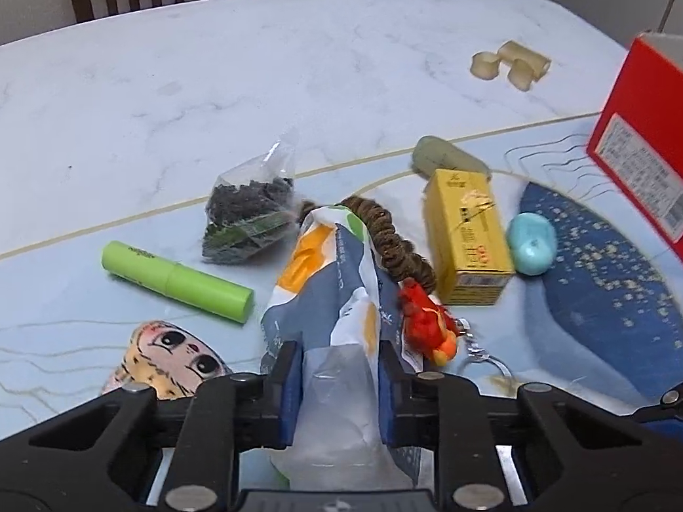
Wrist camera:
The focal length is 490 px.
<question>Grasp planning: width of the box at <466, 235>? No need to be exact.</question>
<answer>Around 40 mm</answer>
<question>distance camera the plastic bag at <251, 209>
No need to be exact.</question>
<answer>Around 233 mm</answer>
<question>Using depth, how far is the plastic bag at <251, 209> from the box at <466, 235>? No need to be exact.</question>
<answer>Around 106 mm</answer>
